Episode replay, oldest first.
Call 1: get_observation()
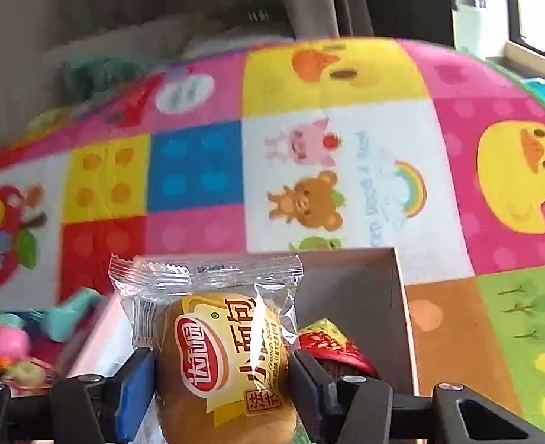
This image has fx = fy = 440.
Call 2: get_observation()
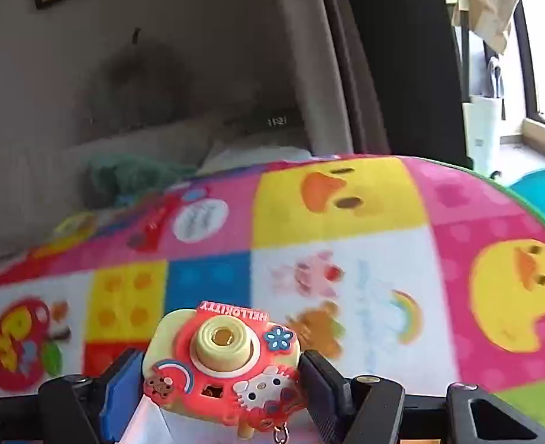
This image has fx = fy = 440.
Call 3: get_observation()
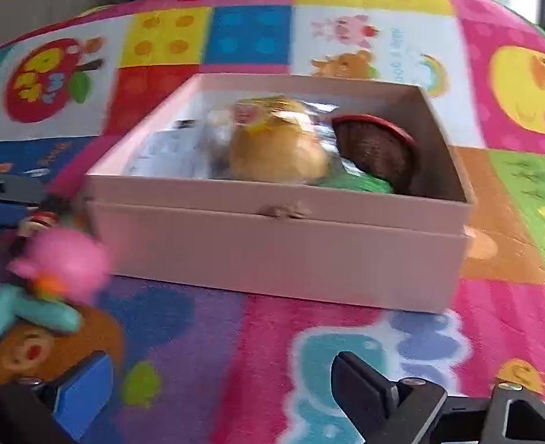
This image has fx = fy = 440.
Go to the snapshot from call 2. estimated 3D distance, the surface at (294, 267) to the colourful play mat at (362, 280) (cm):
7.4
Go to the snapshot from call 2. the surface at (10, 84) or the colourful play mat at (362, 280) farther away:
surface at (10, 84)
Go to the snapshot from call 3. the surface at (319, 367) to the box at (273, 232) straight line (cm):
6.9
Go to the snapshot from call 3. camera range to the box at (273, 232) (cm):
21.6
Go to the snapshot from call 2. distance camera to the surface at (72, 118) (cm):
132.5
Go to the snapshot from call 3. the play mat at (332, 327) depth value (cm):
22.0
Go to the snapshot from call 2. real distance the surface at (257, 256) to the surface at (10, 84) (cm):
134.8
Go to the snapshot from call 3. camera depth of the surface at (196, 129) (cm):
27.5
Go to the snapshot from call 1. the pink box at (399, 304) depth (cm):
26.1
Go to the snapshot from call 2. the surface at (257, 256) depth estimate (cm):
48.4
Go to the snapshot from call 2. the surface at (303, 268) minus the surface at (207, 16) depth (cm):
-74.3
